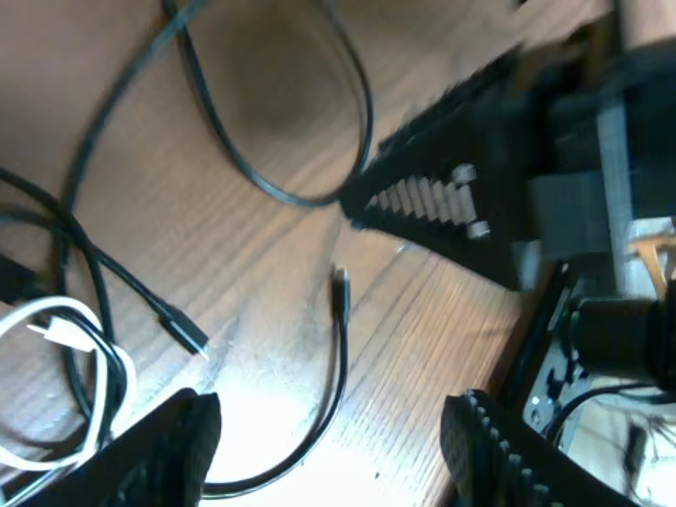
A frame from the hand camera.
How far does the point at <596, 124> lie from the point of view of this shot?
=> I'd say 11.2 centimetres.
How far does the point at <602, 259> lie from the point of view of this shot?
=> I'd say 12.8 centimetres.
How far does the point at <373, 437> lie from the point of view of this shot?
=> I'd say 28.5 centimetres.
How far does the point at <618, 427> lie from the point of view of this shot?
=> I'd say 201.4 centimetres.
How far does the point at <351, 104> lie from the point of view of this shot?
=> I'd say 30.0 centimetres.
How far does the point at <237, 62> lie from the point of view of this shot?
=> I'd say 25.4 centimetres.
